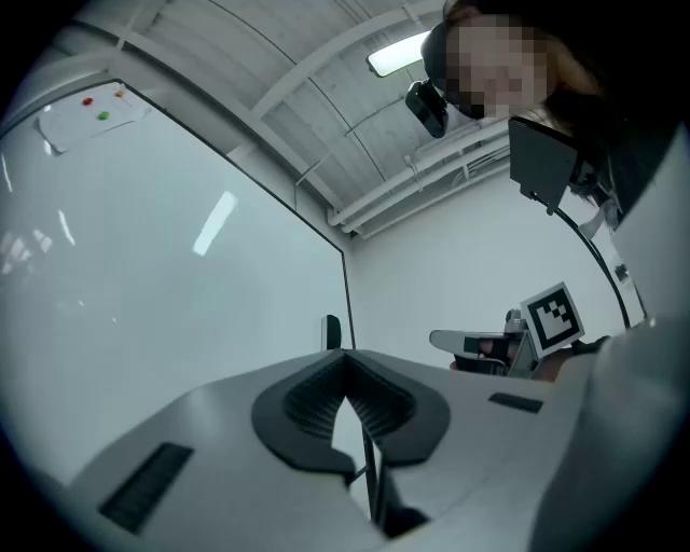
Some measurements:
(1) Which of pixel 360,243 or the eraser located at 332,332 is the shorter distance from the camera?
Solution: eraser located at 332,332
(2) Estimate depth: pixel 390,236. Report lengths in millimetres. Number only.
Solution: 1797
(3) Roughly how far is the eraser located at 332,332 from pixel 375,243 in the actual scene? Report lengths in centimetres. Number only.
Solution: 156.9
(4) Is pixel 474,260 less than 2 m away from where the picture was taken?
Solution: yep
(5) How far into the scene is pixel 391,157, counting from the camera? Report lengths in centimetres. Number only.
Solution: 150.0
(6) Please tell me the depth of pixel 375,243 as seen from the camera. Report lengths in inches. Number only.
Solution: 74.0
